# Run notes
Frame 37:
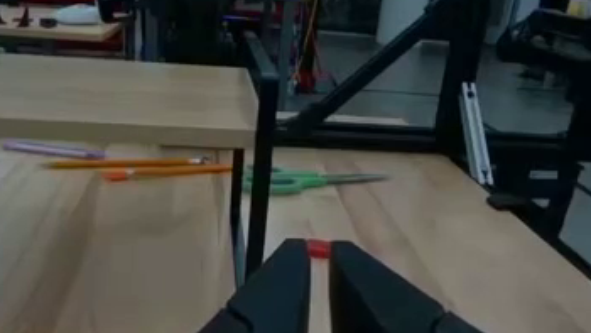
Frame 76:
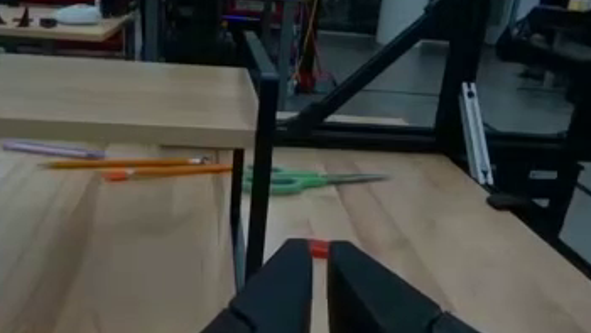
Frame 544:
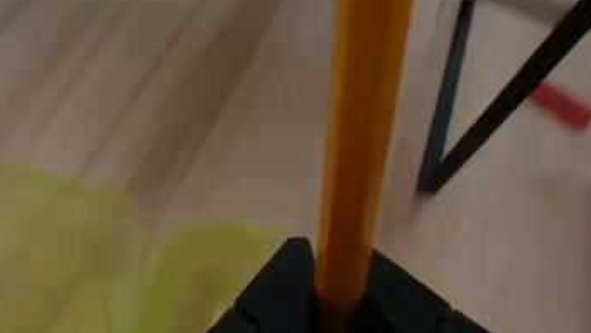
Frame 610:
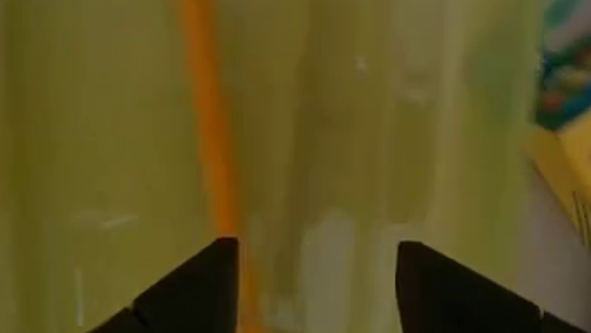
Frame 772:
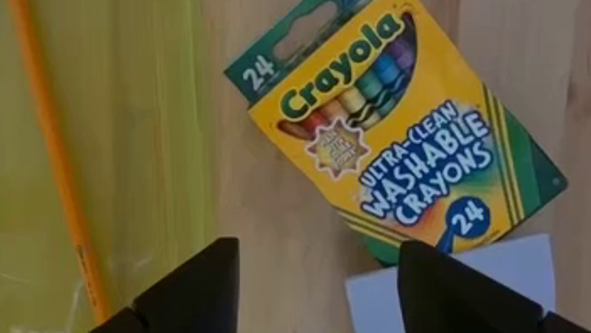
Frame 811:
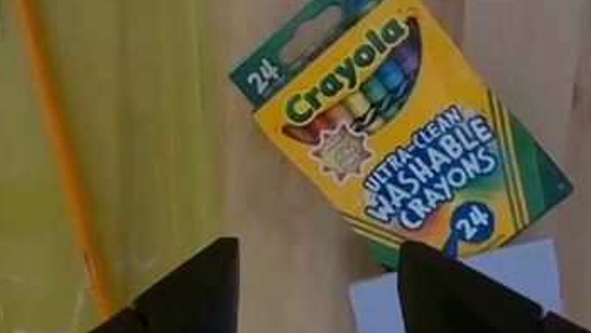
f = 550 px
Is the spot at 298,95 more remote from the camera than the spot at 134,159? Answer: no
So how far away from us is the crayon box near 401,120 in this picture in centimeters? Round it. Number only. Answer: 20
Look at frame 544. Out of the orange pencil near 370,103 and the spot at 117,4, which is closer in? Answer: orange pencil near 370,103
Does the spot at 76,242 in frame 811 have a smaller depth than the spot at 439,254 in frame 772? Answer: no
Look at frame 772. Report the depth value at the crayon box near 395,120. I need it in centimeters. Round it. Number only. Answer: 20
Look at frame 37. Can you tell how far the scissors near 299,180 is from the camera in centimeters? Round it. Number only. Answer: 64
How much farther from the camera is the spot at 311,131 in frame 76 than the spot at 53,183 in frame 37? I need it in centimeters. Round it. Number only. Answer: 20
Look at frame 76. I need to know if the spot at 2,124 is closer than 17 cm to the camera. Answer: no
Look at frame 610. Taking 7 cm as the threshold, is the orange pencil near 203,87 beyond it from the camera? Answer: yes
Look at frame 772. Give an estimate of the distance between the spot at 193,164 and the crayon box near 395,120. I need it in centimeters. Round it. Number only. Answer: 8
